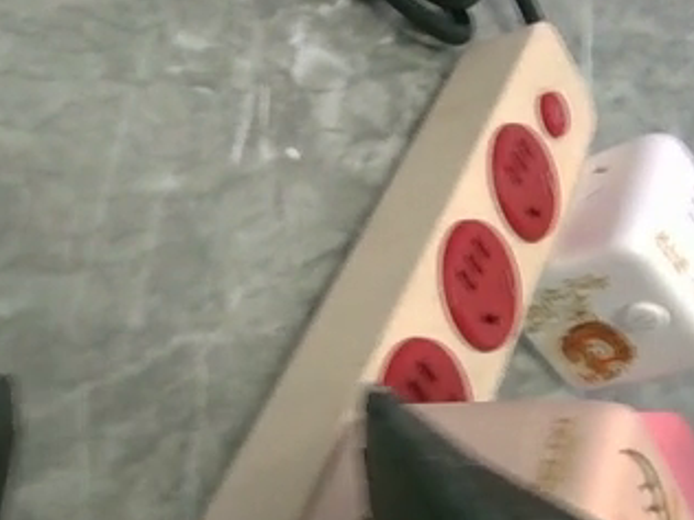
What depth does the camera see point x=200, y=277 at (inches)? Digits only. 9
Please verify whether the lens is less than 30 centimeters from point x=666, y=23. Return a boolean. false
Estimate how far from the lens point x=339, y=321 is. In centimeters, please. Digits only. 22
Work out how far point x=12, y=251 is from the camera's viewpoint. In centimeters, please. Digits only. 18
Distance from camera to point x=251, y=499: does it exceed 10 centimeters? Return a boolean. true
